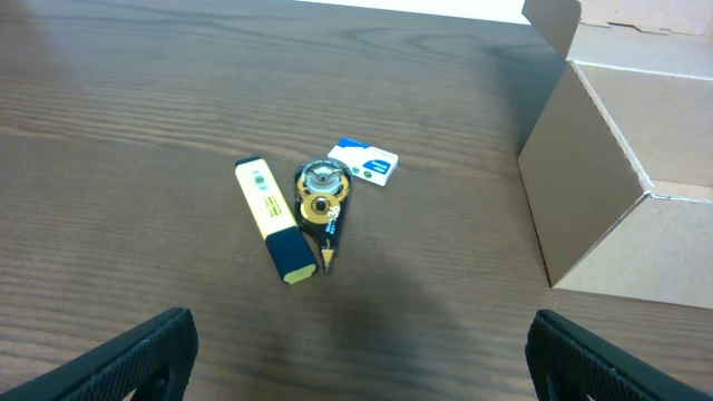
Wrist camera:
Q1. Viewed in portrait after a clockwise quarter-turn, does the cardboard box located at (617, 154) lie toward the top or bottom?
A1. bottom

Q2. If this photo were mirrored left to right, would the part of the cardboard box located at (617, 154) end up on the right half?
A2. no

